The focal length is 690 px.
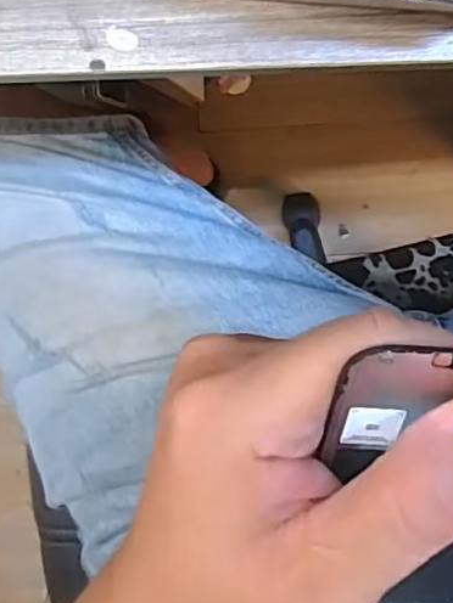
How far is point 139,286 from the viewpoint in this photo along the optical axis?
0.43m

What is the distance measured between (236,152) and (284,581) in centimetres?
83.4

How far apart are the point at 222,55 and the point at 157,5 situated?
0.100 ft

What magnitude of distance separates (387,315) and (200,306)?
25.7 cm

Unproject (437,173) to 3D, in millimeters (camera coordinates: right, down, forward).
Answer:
(291, -177, 925)

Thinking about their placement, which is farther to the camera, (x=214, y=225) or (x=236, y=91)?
(x=236, y=91)

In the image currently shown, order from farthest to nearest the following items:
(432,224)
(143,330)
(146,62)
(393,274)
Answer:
1. (432,224)
2. (393,274)
3. (143,330)
4. (146,62)

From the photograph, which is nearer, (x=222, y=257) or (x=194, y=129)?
(x=222, y=257)

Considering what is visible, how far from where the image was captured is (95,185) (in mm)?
447

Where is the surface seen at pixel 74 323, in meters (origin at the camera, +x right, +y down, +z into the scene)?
(-0.092, 0.012, 0.432)

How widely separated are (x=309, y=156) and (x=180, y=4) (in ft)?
2.40

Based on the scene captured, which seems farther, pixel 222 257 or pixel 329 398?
pixel 222 257

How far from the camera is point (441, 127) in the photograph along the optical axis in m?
0.91

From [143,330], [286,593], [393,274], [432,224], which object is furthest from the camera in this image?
[432,224]

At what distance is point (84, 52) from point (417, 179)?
0.76 m

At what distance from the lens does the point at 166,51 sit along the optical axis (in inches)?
9.56

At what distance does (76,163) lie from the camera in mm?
450

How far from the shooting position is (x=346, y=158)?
946 millimetres

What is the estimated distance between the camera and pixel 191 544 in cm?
18.9

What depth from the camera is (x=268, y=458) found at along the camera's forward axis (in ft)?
0.59

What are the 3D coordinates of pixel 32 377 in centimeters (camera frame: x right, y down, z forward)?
(-12.1, 4.5, 44.9)

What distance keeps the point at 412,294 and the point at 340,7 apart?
0.33 metres

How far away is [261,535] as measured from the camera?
182 millimetres
